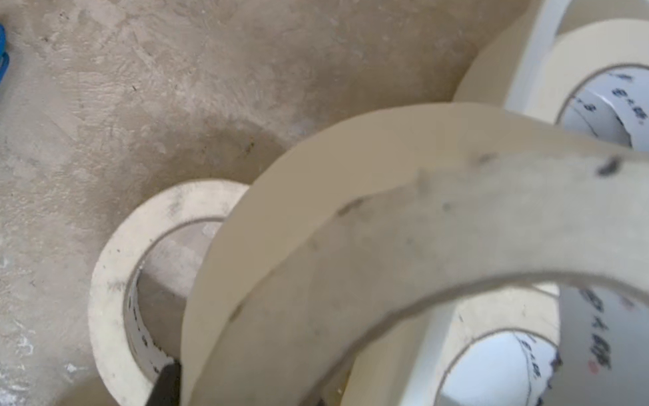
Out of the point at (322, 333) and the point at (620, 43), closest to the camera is the point at (322, 333).
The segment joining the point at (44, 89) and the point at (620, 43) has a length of 27.0 cm.
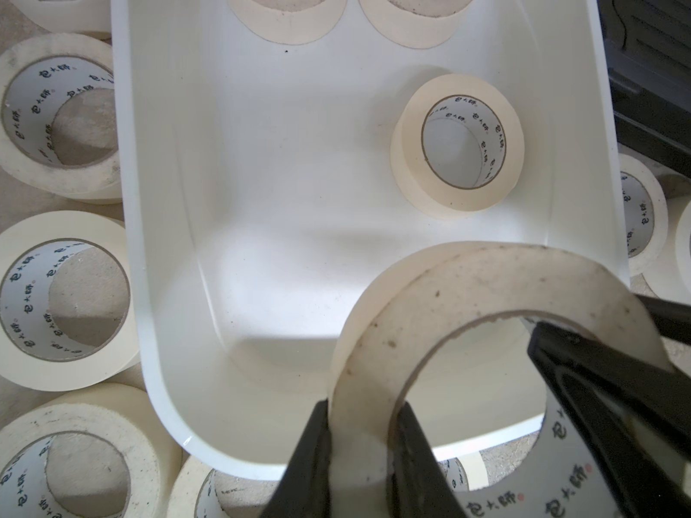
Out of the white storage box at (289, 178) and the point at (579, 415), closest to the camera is the point at (579, 415).
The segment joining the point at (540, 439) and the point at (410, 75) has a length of 29.5 cm.
